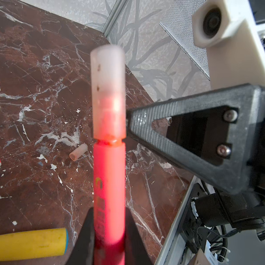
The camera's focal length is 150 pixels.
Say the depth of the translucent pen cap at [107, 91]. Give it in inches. 2.3 inches
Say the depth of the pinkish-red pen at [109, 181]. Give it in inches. 2.4 inches
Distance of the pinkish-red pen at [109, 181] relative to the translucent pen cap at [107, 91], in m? 0.034 meters
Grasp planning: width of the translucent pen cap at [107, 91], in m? 0.014 meters
